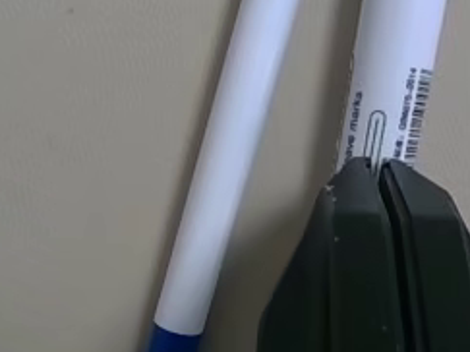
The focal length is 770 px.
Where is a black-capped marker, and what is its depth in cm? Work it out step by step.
Position in the image: (399, 55)
Edge pixels: (357, 35), (435, 48)
Apparent size = √((435 − 357)² + (48 − 35)²) = 79 px
Actual size ≈ 1.4 cm
Depth = focal length × actual size ÷ apparent size = 770 × 1.4 ÷ 79 = 13.6 cm
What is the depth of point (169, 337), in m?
0.138
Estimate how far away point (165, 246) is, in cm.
13.9
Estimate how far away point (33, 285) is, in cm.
13.6
